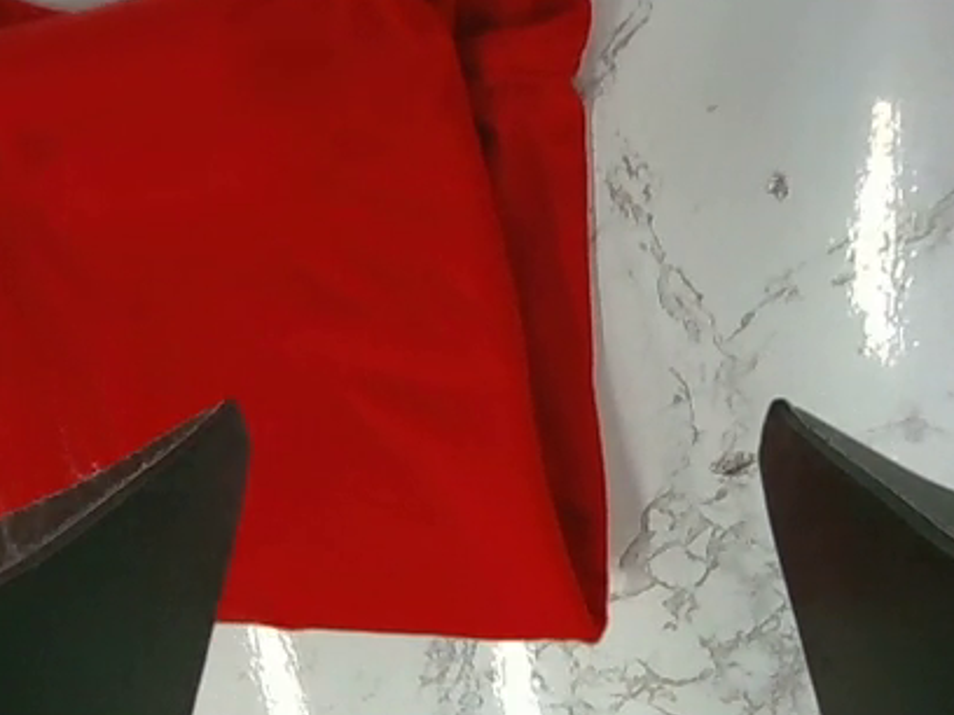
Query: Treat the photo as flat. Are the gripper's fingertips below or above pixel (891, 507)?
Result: Above.
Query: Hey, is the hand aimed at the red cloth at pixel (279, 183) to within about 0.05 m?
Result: No.
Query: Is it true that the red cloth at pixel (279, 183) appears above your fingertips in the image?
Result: Yes.
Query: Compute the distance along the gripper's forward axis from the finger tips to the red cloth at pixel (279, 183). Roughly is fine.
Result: Approx. 0.10 m.
